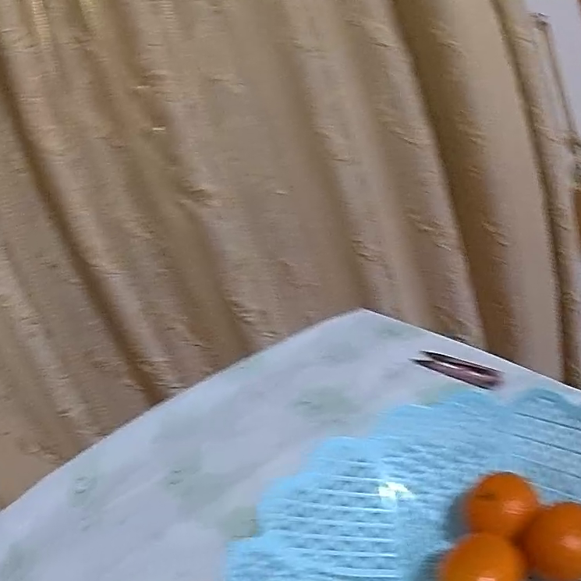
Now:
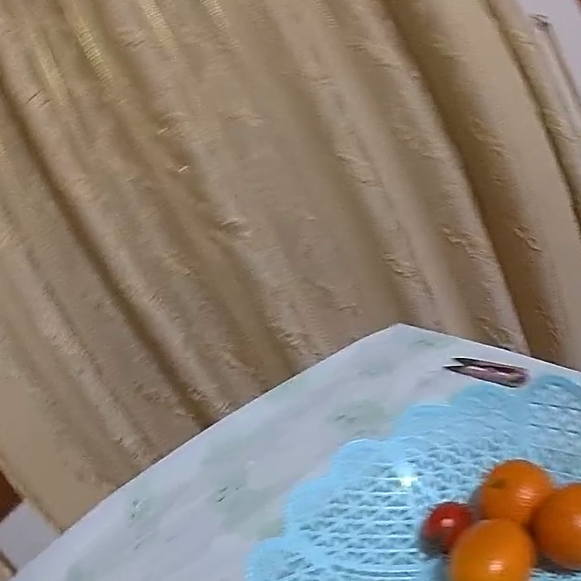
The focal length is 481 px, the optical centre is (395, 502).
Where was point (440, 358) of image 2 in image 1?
[406, 350]
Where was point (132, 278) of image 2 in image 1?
[94, 240]
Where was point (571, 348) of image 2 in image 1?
[526, 346]
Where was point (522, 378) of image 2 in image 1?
[497, 381]
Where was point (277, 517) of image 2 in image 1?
[237, 508]
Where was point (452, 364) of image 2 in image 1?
[420, 358]
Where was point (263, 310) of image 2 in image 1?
[223, 283]
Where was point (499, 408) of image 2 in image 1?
[485, 416]
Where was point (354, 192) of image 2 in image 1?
[329, 170]
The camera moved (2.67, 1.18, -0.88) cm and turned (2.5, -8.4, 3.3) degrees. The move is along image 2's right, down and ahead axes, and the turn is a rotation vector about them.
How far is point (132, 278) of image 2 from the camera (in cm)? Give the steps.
Same point in image 1: (94, 240)
Lens distortion: too large to triangulate
Estimated depth ≈ 52.3 cm
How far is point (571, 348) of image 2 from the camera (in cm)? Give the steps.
Same point in image 1: (526, 346)
Lens distortion: too large to triangulate
Estimated depth ≈ 88.2 cm
